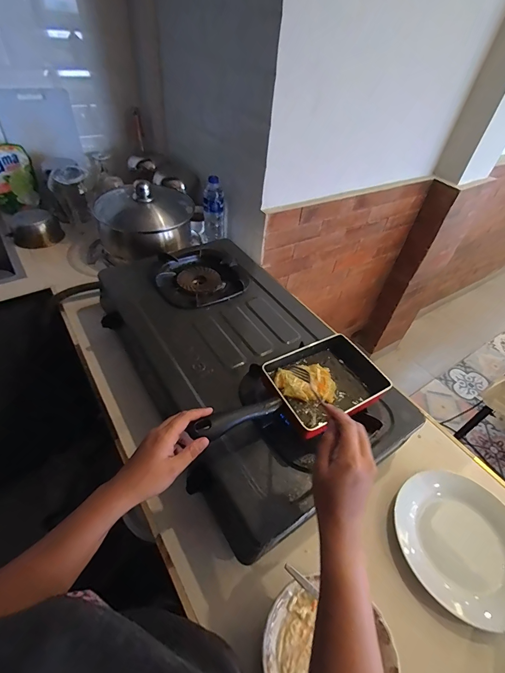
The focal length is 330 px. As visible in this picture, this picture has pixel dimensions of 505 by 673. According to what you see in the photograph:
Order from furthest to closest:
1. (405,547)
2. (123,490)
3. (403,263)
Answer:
1. (403,263)
2. (405,547)
3. (123,490)

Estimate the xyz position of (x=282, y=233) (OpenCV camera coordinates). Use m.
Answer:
(0.095, -0.331, 1.048)

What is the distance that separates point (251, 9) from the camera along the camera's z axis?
961 mm

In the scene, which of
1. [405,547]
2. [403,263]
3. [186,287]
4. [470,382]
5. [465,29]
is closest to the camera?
[405,547]

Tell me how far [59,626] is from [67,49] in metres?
1.60

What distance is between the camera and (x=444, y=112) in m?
1.16

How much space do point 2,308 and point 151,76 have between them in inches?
37.60

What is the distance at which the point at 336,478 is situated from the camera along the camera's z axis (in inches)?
13.63

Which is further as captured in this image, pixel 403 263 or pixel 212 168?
pixel 403 263

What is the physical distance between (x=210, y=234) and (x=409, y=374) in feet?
5.80

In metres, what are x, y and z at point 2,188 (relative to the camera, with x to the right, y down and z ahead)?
(-0.872, -0.514, 1.141)

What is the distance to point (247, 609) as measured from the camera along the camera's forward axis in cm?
47.7

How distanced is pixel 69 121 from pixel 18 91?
16.9 centimetres

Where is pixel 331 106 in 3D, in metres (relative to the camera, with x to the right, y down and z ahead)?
(0.226, -0.658, 0.936)

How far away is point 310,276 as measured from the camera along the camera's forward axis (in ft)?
4.21

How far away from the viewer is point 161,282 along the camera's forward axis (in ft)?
2.50

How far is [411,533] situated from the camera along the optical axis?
56.1 centimetres

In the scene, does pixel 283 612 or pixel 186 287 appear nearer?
pixel 283 612

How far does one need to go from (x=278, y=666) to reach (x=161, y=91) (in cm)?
155.6

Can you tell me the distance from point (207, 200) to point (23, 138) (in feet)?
2.50

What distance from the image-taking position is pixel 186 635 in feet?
1.13

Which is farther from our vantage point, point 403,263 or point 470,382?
point 470,382

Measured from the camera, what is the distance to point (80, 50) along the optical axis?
117.1 cm
